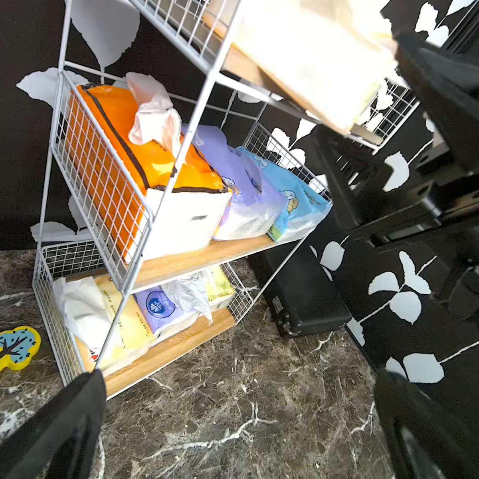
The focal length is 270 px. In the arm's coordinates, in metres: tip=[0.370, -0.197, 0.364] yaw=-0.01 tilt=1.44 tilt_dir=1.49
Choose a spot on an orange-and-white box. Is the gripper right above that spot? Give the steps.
Orange-and-white box: at (117, 132)
Spot straight below the gripper: below the image
Gap right in the image ~ -0.106 m
Gap up in the image ~ 0.172 m
Image right, in the arm's axes = (cos(yaw), sin(yaw)) = (cos(-0.01), sin(-0.01)) = (1.000, -0.010)
Image up, in the arm's axes = (-sin(yaw), cos(yaw)) = (0.010, 1.000)
Move = gap right * image right + gap up * image up = -0.106 * (1.000, -0.010) + 0.172 * (0.010, 1.000) = (-0.104, 0.173) m
New position = tip + move = (0.370, -0.197) + (-0.104, 0.173) = (0.266, -0.024) m
Length of the move = sqrt((-0.104)**2 + 0.173**2) = 0.202 m
Lined up (within 0.02 m)? 0.202 >= 0.02, so no
